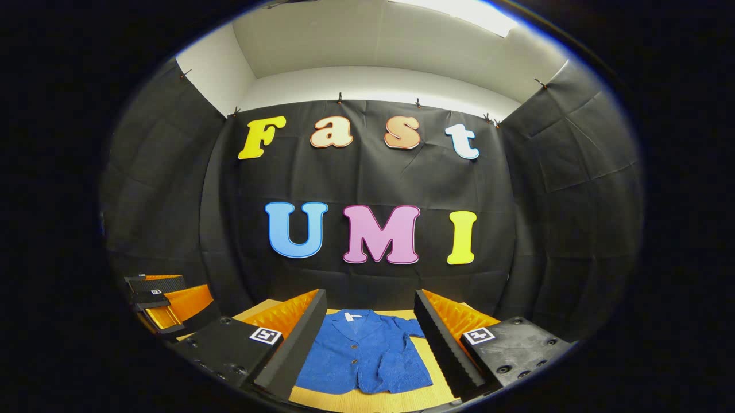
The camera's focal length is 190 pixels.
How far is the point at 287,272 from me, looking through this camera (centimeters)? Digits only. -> 82.6
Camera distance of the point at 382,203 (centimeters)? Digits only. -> 83.5
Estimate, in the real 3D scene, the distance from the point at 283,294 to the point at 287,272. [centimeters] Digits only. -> 16.5
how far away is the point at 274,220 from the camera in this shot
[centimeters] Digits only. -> 82.5
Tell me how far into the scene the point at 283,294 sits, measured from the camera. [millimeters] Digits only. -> 824
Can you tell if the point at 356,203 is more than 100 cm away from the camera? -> nope
